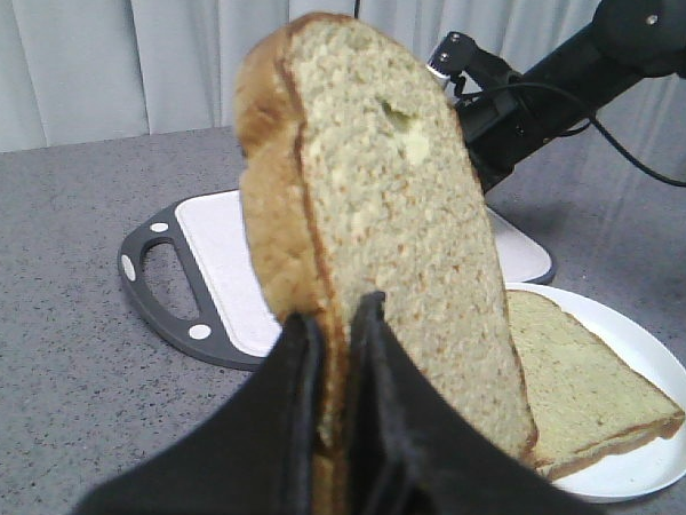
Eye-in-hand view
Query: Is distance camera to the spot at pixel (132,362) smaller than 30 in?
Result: Yes.
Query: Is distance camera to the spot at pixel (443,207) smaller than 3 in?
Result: No.
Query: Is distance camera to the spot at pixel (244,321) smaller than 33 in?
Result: Yes.
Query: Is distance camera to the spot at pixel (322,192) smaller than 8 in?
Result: Yes.
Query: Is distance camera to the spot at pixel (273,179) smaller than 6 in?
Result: Yes.
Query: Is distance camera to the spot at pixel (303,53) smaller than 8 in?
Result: Yes.
